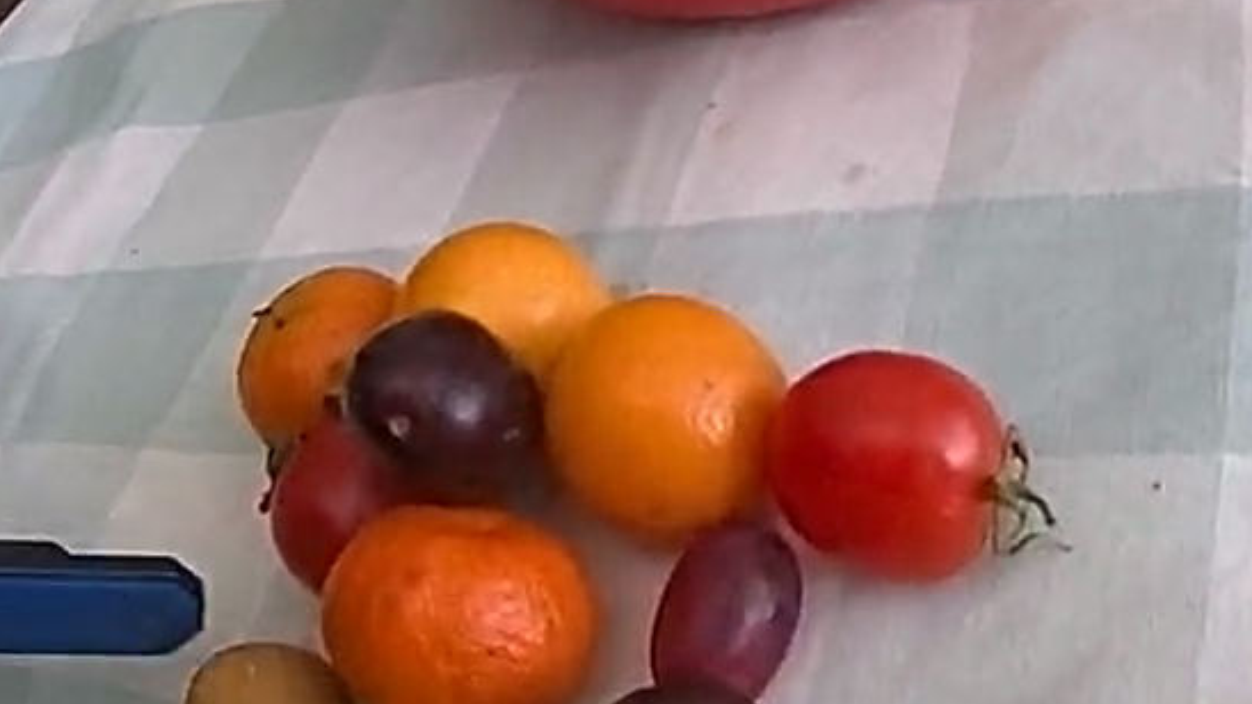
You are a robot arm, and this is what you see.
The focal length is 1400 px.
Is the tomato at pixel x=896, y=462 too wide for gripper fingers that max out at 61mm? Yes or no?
no
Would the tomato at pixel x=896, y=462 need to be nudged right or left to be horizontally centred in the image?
left
